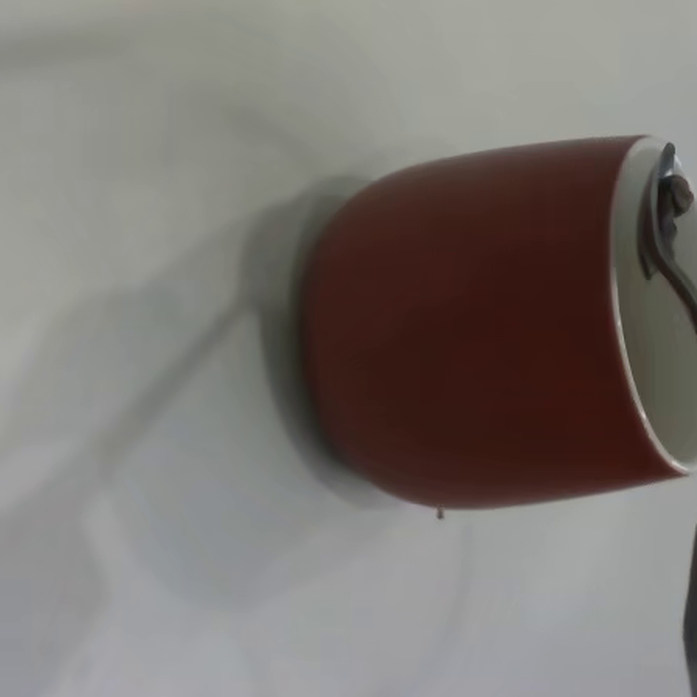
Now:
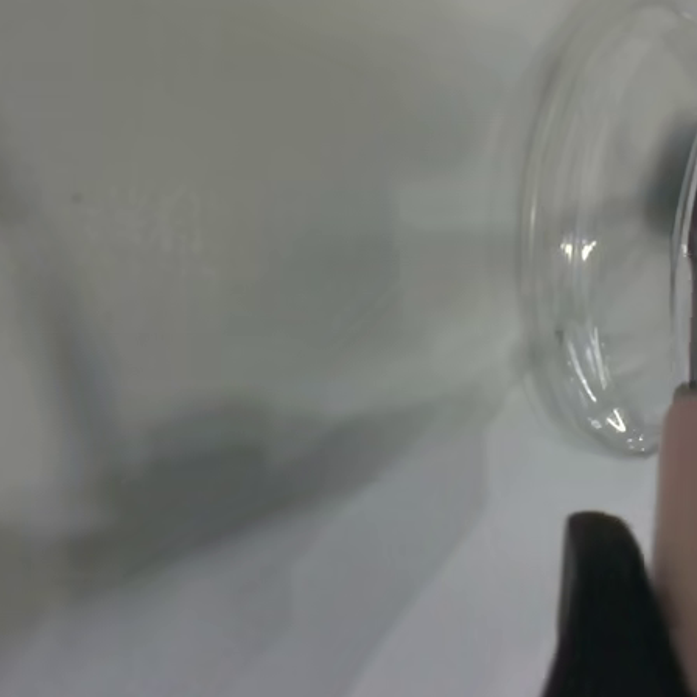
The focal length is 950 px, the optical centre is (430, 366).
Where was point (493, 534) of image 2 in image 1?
out of view
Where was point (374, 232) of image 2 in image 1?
out of view
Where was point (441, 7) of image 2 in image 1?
out of view
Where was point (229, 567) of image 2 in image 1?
out of view
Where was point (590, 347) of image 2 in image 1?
out of view
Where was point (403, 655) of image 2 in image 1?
out of view
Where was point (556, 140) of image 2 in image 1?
out of view
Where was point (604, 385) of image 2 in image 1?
out of view
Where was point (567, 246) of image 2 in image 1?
out of view
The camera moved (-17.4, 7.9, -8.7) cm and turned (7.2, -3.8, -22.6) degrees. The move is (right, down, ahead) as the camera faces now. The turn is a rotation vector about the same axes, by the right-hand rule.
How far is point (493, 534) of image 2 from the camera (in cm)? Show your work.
In image 1: out of view, so can't triangulate
Depth ≈ 17.3 cm
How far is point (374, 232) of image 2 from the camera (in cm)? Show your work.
In image 1: out of view, so can't triangulate
Depth ≈ 13.5 cm
